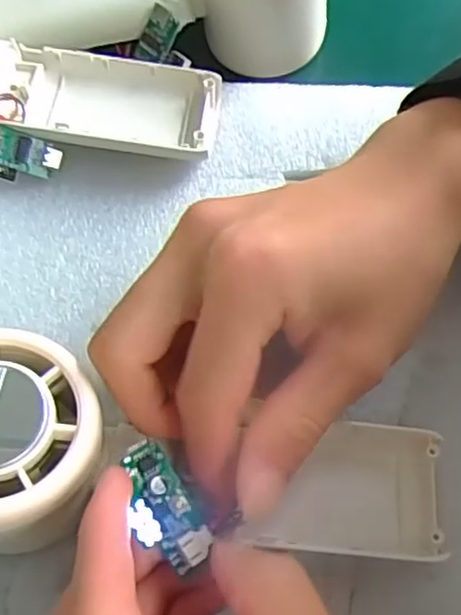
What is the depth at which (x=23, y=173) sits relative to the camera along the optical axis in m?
0.28

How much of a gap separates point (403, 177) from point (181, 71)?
0.12m

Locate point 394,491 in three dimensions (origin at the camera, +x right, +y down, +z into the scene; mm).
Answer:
(55, 62, 211)

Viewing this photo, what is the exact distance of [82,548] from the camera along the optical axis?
0.501 ft

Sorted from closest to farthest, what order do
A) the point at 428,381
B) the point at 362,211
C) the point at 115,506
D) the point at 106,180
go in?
the point at 115,506 < the point at 362,211 < the point at 428,381 < the point at 106,180

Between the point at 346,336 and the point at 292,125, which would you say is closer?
the point at 346,336

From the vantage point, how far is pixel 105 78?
28.7cm

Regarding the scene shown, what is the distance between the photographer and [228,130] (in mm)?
285

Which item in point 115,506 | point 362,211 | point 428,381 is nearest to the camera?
point 115,506

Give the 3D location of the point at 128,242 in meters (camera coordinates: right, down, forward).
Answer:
(-0.040, -0.026, 0.266)

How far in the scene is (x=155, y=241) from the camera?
0.27 metres

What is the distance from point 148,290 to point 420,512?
0.11 m

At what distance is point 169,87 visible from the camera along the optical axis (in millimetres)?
287

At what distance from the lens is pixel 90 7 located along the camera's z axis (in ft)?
0.96

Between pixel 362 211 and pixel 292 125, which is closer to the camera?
pixel 362 211

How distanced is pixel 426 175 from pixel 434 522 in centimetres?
11.0

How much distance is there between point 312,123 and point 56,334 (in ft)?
0.46

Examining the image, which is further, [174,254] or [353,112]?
[353,112]

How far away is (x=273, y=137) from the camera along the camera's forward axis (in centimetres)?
28.3

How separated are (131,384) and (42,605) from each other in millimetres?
84

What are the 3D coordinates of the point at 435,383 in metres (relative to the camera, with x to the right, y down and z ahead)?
(0.076, 0.028, 0.235)

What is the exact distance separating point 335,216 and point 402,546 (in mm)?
105

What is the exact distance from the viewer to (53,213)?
27.2 centimetres
